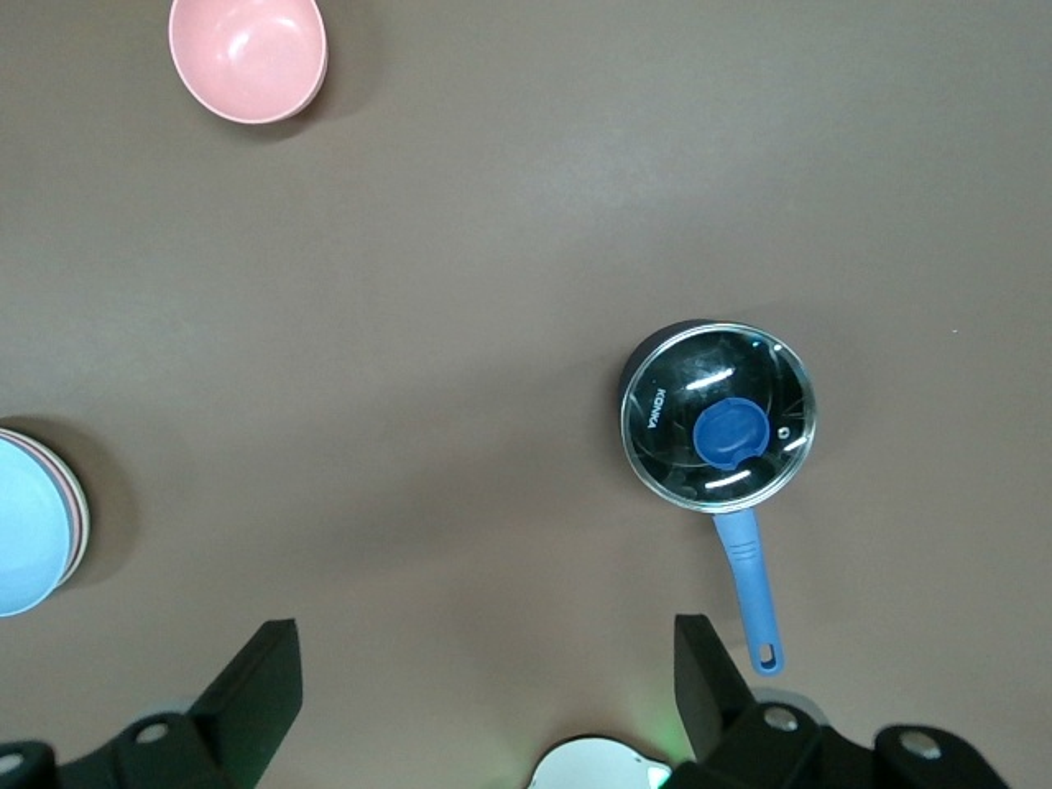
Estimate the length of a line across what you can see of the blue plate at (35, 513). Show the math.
True size ≈ 15.4 cm
Edges: (36, 459), (36, 604)
Size in the image = 604 - 459 = 145 px
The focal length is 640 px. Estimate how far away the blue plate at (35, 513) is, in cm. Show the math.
Distance = focal length · true size / size in the image = 640 · 15.4 / 145 = 68.0 cm
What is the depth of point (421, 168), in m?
0.61
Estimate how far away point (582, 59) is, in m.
0.58
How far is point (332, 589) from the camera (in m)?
0.70
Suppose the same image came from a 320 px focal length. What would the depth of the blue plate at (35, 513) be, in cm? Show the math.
Distance = focal length · true size / size in the image = 320 · 15.4 / 145 = 34.0 cm
